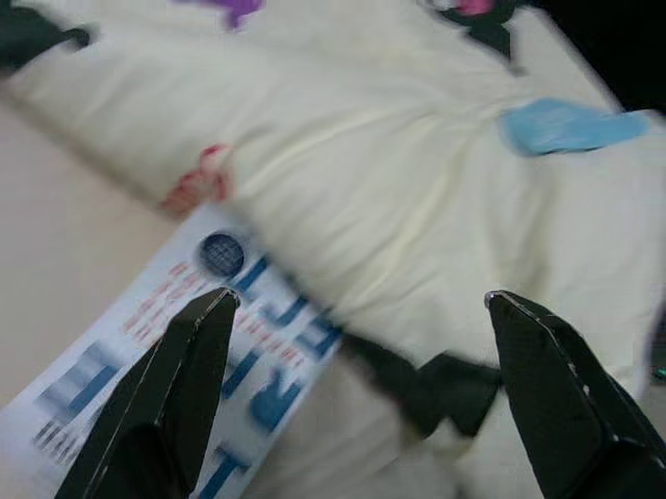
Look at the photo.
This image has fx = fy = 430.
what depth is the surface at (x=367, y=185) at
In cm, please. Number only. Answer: 27.1
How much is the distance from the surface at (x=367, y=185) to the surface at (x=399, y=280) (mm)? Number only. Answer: 64
